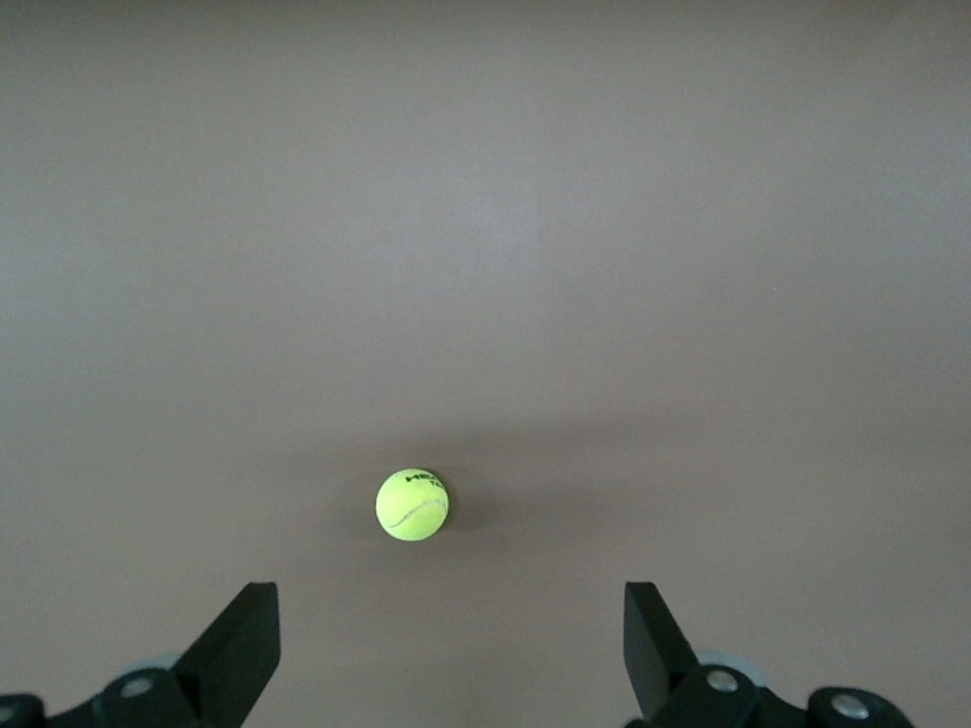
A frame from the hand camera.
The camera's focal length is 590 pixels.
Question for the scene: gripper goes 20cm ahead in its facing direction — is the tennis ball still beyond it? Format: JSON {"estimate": true}
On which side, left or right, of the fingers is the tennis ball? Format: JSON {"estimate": "left"}
